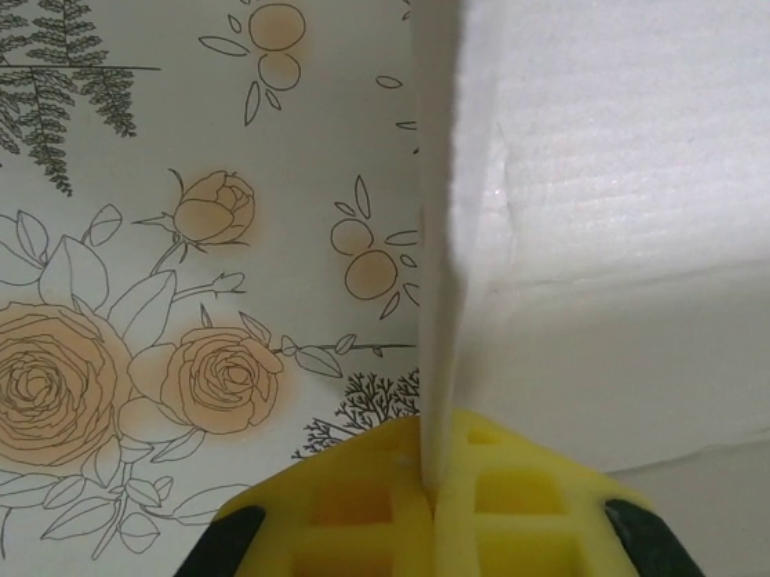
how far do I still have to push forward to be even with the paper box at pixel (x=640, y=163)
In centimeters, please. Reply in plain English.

For the fingertips to be even with the paper box at pixel (x=640, y=163), the arm must advance 4.1 cm.

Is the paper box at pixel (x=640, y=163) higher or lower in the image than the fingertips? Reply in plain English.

In the image, the paper box at pixel (x=640, y=163) appears higher than the fingertips.

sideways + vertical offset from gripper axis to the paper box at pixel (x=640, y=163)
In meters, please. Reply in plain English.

In the end effector's frame, pointing the fingers straight at the paper box at pixel (x=640, y=163) calls for a shift of 0.044 m to the right and 0.038 m up.

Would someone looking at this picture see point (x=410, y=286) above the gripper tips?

Yes.

